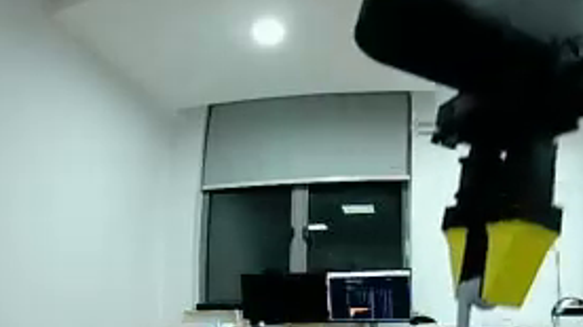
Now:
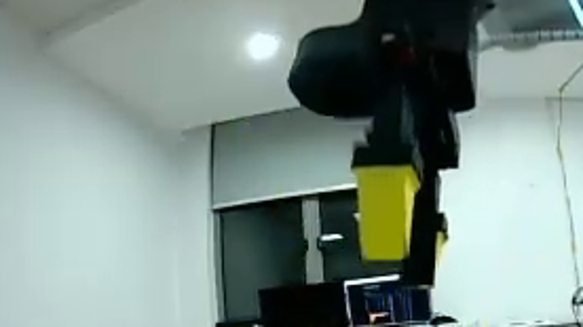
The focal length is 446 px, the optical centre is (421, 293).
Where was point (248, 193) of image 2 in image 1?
[239, 176]
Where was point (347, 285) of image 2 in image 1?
[329, 277]
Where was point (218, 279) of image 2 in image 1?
[202, 261]
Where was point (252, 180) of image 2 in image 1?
[244, 164]
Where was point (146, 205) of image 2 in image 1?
[137, 181]
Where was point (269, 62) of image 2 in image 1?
[275, 48]
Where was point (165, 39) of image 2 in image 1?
[172, 15]
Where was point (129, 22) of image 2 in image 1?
out of view
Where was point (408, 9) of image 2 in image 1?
moved
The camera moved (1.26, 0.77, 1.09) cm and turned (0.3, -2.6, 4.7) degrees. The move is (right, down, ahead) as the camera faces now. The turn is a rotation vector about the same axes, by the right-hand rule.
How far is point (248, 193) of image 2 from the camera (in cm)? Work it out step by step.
In image 1: (239, 176)
Lens distortion: too large to triangulate
Estimated depth ≈ 308.2 cm
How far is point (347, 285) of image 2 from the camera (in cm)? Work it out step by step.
In image 1: (329, 277)
Lens distortion: small
Corrected for the turn = (329, 277) rotated by (-0.3, 2.6, -4.7) degrees = (349, 286)
Parallax in x = 349 - 347 = 2 px, too small to triangulate
Estimated depth ≈ 277.4 cm
